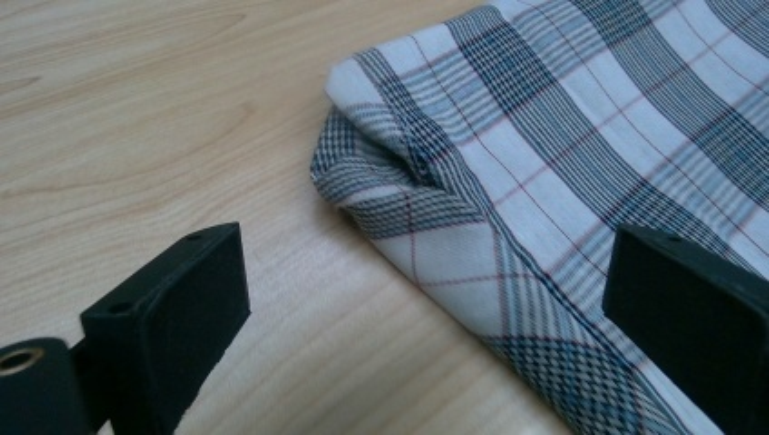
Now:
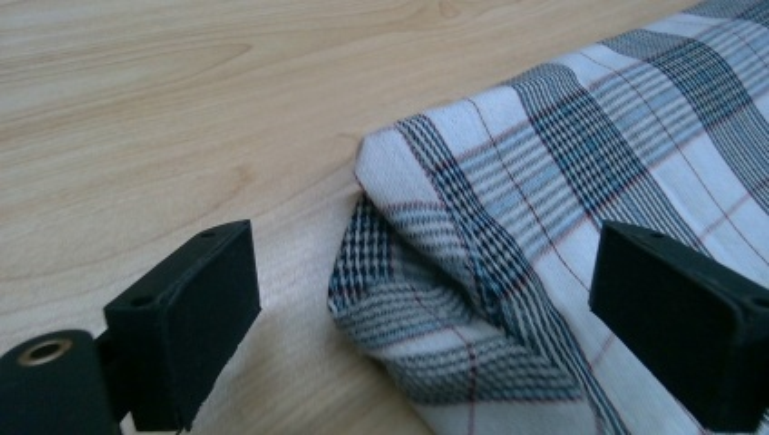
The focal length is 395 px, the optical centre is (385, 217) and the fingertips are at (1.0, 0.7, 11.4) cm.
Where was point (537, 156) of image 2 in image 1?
[465, 74]
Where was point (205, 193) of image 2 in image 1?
[221, 122]
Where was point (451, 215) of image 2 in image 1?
[391, 110]
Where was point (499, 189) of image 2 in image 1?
[434, 97]
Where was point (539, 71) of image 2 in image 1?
[469, 11]
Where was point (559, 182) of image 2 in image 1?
[482, 91]
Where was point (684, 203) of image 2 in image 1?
[586, 103]
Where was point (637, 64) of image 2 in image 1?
[553, 0]
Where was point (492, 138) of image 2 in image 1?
[428, 62]
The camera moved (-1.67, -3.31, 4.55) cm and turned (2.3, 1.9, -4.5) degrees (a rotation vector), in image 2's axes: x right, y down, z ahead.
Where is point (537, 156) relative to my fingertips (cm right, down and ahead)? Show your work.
In image 1: (465, 74)
Lens distortion: small
With the camera's turn undone = (465, 74) rotated by (-2.3, -1.9, 4.5) degrees = (461, 99)
Parallax in x = 461 - 537 = -76 px
Pixels from centre = 461 - 385 = 76 px
Depth = (focal length * move right - pixels from centre * move ahead) / parallax = (395 * (-1.67) - 76 * 4.55) / (-76) = (-659.65 - 345.8) / (-76) = -1005.45 / (-76) = 13.2 cm
Right of the camera = (x - centre x) * depth / focal length = (537 - 385) * 13.2 / 395 = 5.1 cm
Down from the camera = (y - centre y) * depth / focal length = (156 - 217) * 13.2 / 395 = -2.0 cm
Offset = (right, down, depth) - fingertips = (5.1, -2.0, 13.2) - (1.0, 0.7, 11.4) = (4.1, -2.7, 1.8) cm
If I closed now, would that point be between the fingertips? no
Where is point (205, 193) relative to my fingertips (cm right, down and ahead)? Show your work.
In image 1: (221, 122)
Lens distortion: small
With the camera's turn undone = (221, 122) rotated by (-2.3, -1.9, 4.5) degrees = (215, 124)
Parallax in y = 124 - 193 = -69 px
Pixels from centre = 124 - 217 = -93 px
Depth = (focal length * move down - pixels from centre * move ahead) / parallax = (395 * (-3.31) - (-93) * 4.55) / (-69) = (-1307.45 - (-423.15)) / (-69) = -884.3 / (-69) = 12.8 cm
Right of the camera = (x - centre x) * depth / focal length = (205 - 385) * 12.8 / 395 = -5.8 cm
Down from the camera = (y - centre y) * depth / focal length = (193 - 217) * 12.8 / 395 = -0.8 cm
Offset = (right, down, depth) - fingertips = (-5.8, -0.8, 12.8) - (1.0, 0.7, 11.4) = (-6.8, -1.5, 1.4) cm
If I closed now, would that point be between the fingertips? no
